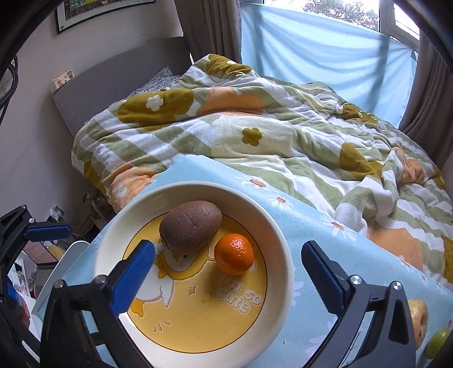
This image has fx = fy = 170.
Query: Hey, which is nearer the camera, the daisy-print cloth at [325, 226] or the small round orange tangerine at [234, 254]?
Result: small round orange tangerine
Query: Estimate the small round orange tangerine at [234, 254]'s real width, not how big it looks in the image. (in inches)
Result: 1.3
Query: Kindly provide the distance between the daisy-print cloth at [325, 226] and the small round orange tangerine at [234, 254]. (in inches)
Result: 4.9
